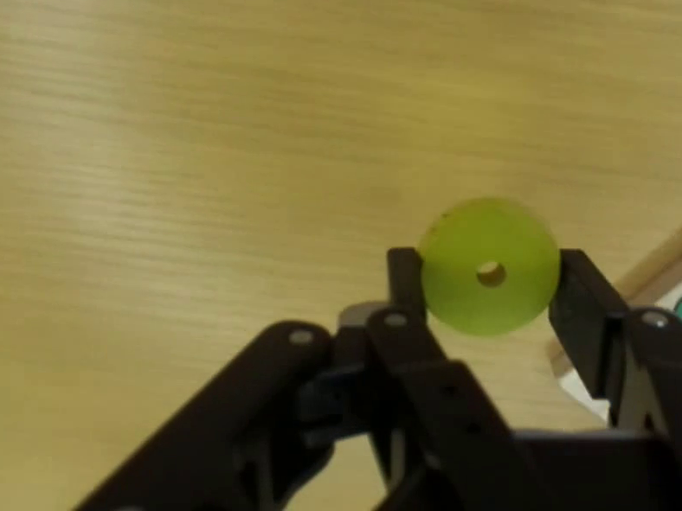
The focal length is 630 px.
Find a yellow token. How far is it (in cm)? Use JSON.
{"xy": [460, 303], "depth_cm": 16.1}
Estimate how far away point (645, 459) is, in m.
0.091
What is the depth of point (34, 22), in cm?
21.1
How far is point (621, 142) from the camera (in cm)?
21.8
